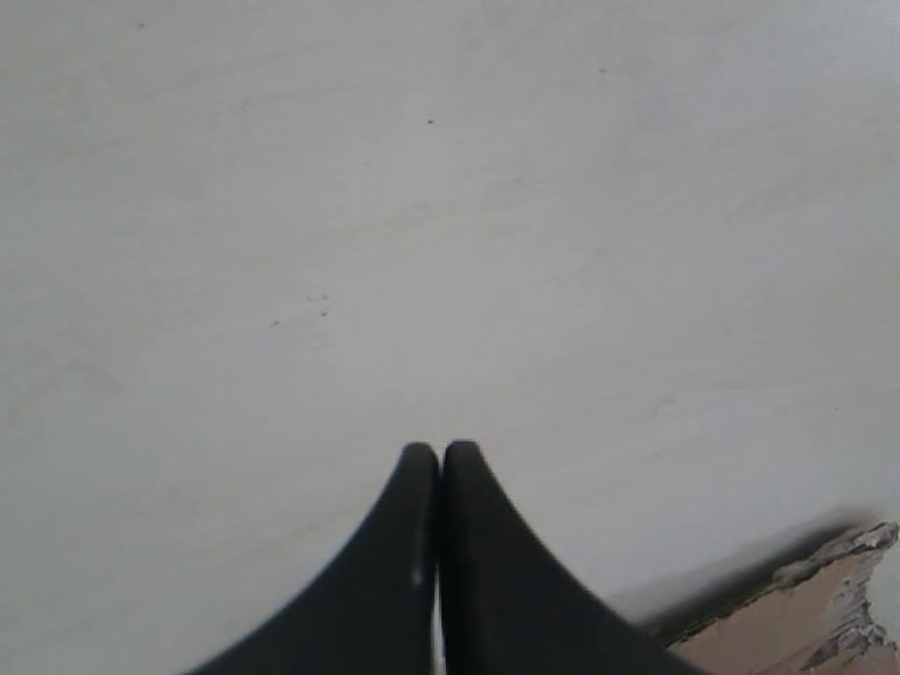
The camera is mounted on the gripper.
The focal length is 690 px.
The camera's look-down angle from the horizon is 55°.
